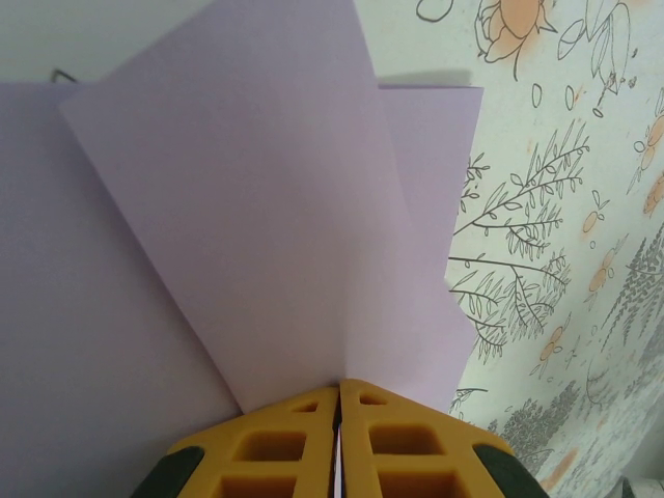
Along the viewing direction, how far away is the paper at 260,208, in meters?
Around 0.061 meters
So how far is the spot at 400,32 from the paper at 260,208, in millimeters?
Around 36 millimeters
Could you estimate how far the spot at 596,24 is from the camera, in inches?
Around 3.7 inches
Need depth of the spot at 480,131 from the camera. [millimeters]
Around 86 millimeters
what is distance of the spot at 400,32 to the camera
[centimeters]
Around 6.4 centimeters
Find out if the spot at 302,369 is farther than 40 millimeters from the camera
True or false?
True
